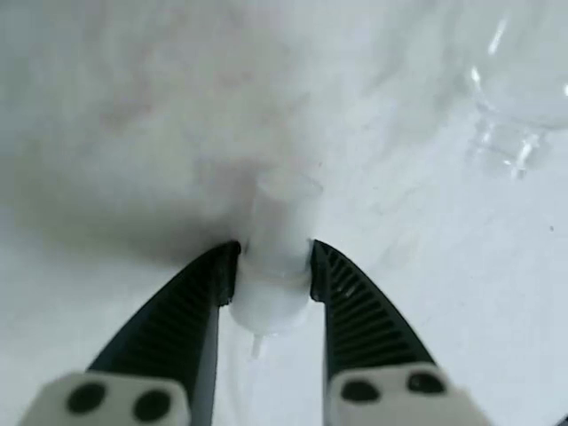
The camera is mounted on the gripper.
### distance the spot at pixel [146, 213] and the spot at pixel [193, 36]
1. 21.1 centimeters 2. 5.4 centimeters 3. 8.5 centimeters 4. 13.4 centimeters
2

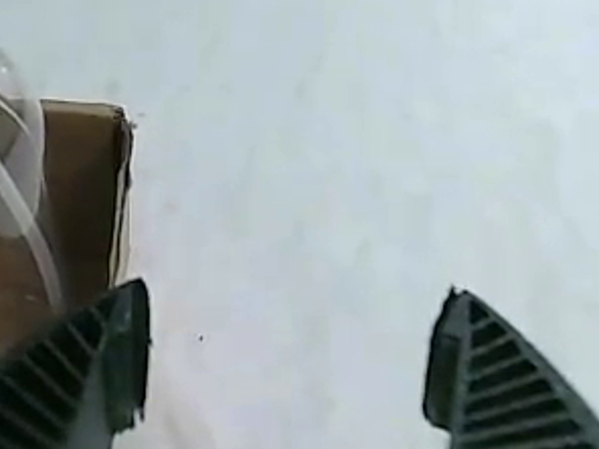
### distance the spot at pixel [308, 425] and the spot at pixel [438, 3]
1. 35.5 centimeters 2. 7.8 centimeters 3. 16.7 centimeters 4. 3.7 centimeters
3

